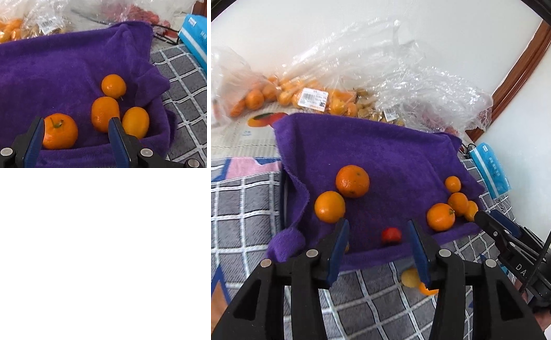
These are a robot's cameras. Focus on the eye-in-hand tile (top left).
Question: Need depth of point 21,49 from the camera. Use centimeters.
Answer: I'd say 26.7 cm.

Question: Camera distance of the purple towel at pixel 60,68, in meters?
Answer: It's 0.259 m away.

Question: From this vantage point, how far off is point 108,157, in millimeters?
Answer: Roughly 153 mm.

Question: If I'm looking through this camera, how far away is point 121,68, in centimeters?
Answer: Depth: 25.0 cm.

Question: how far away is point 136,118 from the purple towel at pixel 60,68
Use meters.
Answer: They're about 0.149 m apart.

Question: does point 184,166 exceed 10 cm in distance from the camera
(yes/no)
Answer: No

